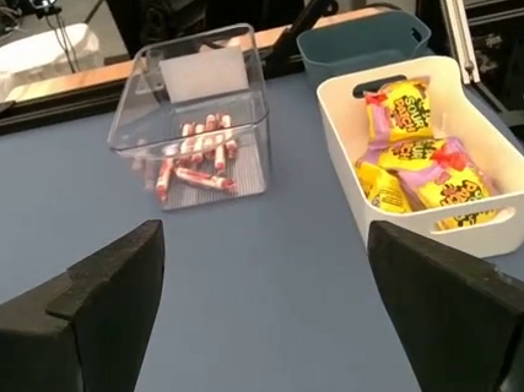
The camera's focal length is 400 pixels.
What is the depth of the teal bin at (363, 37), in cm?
49.4
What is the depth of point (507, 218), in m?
0.278
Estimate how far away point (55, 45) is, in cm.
158.7
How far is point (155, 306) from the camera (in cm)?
9.6
